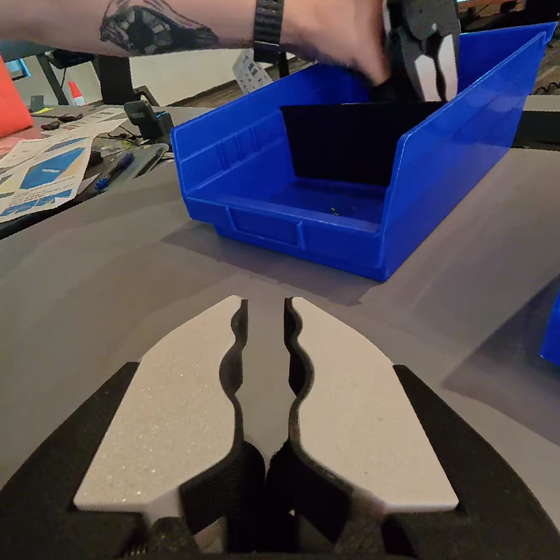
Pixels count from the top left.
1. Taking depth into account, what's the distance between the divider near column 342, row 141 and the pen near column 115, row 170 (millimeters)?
465 mm
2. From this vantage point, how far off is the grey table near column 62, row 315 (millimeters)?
320 mm
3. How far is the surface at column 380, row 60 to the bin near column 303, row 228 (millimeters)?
217 mm
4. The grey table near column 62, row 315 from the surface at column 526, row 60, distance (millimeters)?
440 mm
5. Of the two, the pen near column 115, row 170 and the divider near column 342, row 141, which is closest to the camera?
the divider
